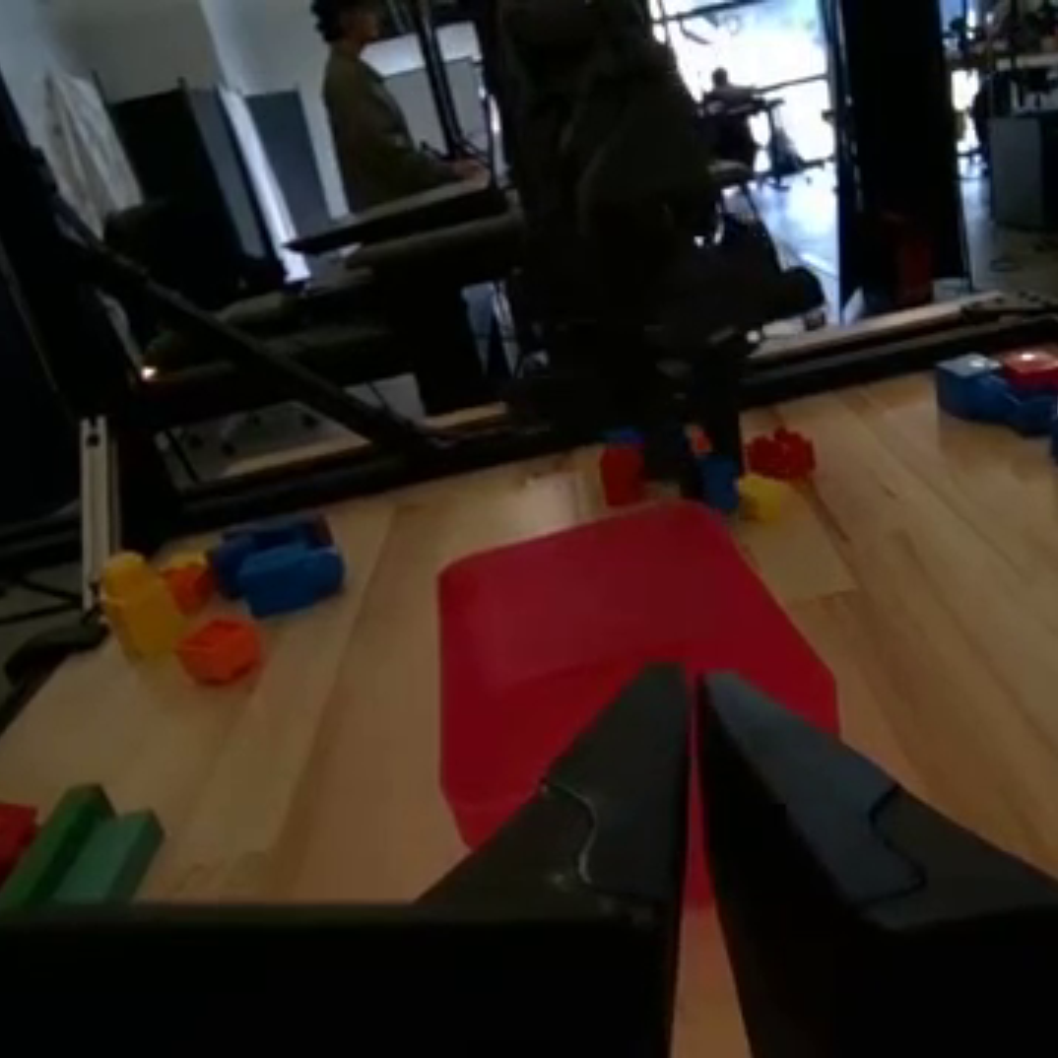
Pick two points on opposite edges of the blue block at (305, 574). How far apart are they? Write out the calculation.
Real size ≈ 6.2 cm
Edge pixels: (243, 590), (343, 565)
Size in pixels = √((343 − 243)² + (590 − 565)²) = 103 px
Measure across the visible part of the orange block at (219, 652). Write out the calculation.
Real size ≈ 4.0 cm
Edge pixels: (186, 669), (254, 635)
Size in pixels = √((254 − 186)² + (669 − 635)²) = 76 px
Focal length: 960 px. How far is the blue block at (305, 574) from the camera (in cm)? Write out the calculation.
Distance = focal length × real size ÷ size in pixels = 960 × 6.2 ÷ 103 = 57.8 cm
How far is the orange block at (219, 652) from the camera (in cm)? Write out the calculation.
Distance = focal length × real size ÷ size in pixels = 960 × 4.0 ÷ 76 = 50.5 cm
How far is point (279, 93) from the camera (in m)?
3.950
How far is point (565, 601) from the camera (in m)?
0.451
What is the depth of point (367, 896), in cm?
35.3
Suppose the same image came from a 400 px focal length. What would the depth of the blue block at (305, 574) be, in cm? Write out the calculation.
Distance = focal length × real size ÷ size in pixels = 400 × 6.2 ÷ 103 = 24.1 cm
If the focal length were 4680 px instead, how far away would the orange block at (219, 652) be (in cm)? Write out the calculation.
Distance = focal length × real size ÷ size in pixels = 4680 × 4.0 ÷ 76 = 246.3 cm
